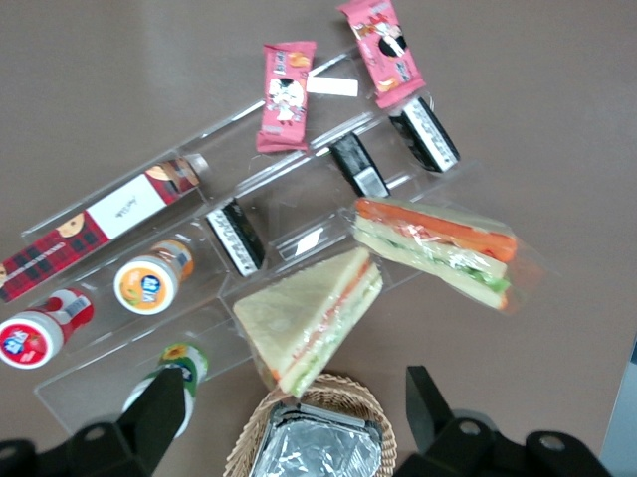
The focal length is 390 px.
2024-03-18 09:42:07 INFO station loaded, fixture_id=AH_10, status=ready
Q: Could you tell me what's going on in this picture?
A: A robot gripper's camera looks down at wrapped sandwiches, packaged snacks, small tubs and clear plastic trays on a grey-brown surface, with a foil package in a wicker basket nearby.
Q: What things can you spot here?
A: Sandwiches, pink snack packets, black-wrapped items, small tubs, a red plaid package, clear trays, a wicker basket, a foil package, gripper fingers
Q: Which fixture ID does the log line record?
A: AH_10
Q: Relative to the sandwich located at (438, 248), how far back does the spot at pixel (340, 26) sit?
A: ~15.7 centimetres
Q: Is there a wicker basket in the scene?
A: Yes, there is.
